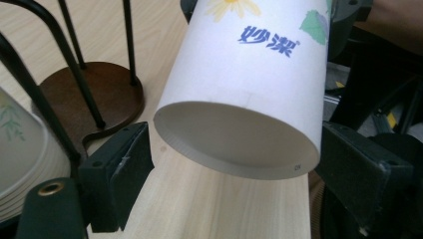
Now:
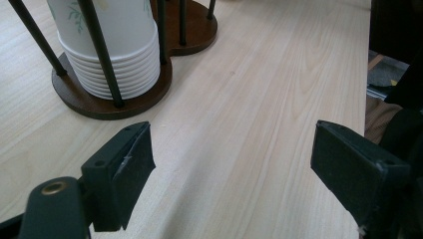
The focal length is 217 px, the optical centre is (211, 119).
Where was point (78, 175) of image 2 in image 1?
out of view
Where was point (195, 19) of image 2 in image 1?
[116, 88]
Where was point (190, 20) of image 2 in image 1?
[110, 91]
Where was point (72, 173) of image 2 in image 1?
out of view
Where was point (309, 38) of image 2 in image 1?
hidden
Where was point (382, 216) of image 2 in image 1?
on the gripper
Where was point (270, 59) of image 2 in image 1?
hidden
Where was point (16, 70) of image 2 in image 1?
out of view
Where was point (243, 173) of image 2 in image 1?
out of view
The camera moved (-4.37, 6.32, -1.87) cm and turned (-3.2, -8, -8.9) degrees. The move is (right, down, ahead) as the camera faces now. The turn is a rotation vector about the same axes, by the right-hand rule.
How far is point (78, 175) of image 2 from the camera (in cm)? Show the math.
In image 1: out of view, so can't triangulate
Depth by eye ≈ 15.8 cm
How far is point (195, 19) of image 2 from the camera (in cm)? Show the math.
In image 1: (116, 88)
Lens distortion: small
Without the rotation = (116, 88) rotated by (3.2, 8, 8.9) degrees = (156, 66)
Shift in y = 66 - 19 = 47 px
Pixels from centre = 66 - 119 = -53 px
Depth = (focal length × move down - pixels from centre × move ahead) / shift = (217 × 6.32 - (-53) × (-1.87)) / 47 = (1371.44 - 99.11) / 47 = 1272.33 / 47 = 27.1 cm
